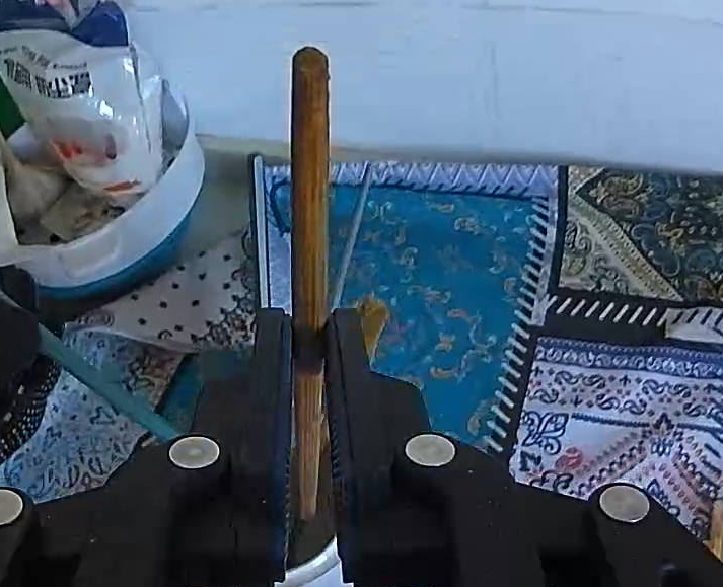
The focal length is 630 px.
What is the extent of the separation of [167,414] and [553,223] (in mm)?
305

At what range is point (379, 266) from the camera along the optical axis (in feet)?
1.52

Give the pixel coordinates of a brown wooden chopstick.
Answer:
(310, 196)

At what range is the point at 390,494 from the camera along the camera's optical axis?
8.3 centimetres

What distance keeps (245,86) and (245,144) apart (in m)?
0.06

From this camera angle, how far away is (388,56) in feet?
1.29

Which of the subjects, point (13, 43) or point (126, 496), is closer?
point (126, 496)

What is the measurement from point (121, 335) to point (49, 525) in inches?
14.36

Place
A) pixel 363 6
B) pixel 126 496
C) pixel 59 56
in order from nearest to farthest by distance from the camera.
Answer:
pixel 126 496, pixel 59 56, pixel 363 6

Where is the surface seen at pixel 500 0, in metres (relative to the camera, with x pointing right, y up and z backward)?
(0.085, 0.167, -0.331)

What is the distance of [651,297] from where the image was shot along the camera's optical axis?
0.40 metres

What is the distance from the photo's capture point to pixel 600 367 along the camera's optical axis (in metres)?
0.38

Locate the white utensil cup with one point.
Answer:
(315, 581)

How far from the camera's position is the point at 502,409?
0.38m

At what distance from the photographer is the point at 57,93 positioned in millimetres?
350

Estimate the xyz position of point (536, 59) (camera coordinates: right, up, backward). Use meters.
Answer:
(0.111, 0.140, -0.356)

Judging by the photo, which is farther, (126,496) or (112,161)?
(112,161)

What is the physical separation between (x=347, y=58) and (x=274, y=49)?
5.6 cm

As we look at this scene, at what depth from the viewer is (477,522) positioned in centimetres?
7.3
